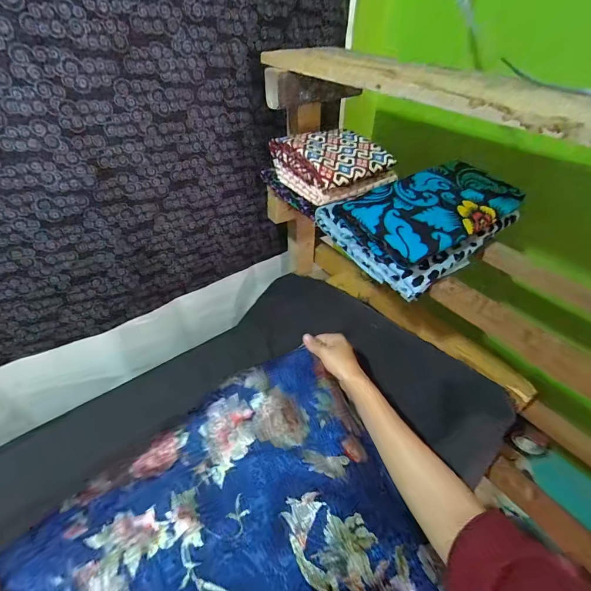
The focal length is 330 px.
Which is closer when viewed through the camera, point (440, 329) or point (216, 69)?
point (216, 69)

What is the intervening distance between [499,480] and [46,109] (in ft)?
2.752

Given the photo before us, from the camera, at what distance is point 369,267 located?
47.5 cm

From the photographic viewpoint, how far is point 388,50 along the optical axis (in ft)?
2.377

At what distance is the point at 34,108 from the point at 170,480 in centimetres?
50.8

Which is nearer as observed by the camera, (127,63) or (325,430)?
(325,430)

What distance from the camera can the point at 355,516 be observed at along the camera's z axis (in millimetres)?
369

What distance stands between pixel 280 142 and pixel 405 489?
21.74 inches

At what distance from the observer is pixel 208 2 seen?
1.665 ft

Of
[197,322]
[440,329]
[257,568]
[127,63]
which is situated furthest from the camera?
[197,322]

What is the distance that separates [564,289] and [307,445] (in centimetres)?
41.6

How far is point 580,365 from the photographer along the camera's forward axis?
359 millimetres

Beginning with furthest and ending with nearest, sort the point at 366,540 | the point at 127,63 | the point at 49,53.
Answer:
the point at 127,63
the point at 49,53
the point at 366,540

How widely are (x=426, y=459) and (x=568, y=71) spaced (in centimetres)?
49.1

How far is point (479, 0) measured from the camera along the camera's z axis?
1.765ft

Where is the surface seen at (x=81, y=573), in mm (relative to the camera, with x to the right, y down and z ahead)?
(-198, 257, 308)

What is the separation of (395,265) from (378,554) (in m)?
0.328

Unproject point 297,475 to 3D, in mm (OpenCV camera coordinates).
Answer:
(2, 206, 381)

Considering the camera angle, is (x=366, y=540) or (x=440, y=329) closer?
(x=366, y=540)

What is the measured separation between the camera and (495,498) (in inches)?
19.88

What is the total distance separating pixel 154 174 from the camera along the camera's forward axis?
1.954ft

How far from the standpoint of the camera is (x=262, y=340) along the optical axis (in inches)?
26.03

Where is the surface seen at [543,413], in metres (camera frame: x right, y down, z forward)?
(0.425, 0.202, 0.572)
